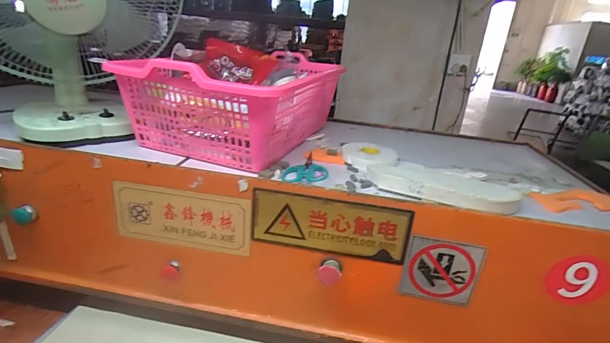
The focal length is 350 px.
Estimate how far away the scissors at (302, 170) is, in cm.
71.0
